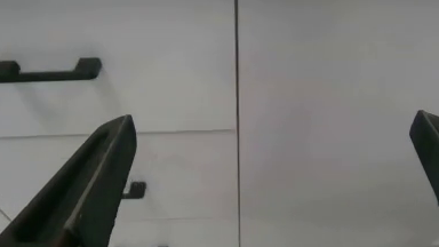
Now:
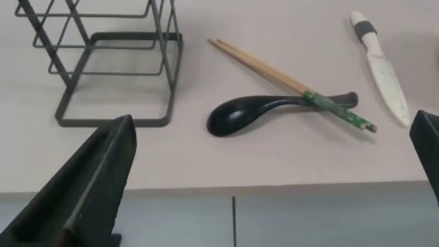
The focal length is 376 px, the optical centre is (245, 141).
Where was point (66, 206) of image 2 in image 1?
on the gripper
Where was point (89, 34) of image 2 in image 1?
out of view
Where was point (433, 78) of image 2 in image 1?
out of view
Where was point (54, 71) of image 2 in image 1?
out of view
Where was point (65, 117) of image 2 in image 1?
out of view
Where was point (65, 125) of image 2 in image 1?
out of view
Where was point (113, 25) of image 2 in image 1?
out of view
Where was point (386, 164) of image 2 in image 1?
out of view
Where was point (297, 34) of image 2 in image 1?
out of view
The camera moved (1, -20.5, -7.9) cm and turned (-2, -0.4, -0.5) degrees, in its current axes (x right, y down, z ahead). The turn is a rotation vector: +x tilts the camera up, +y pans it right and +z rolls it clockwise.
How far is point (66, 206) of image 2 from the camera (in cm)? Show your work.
In image 1: it moves with the camera, so can't triangulate
Estimated depth ≈ 8.8 cm
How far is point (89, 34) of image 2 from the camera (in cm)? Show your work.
In image 1: out of view, so can't triangulate
Estimated depth ≈ 47.2 cm
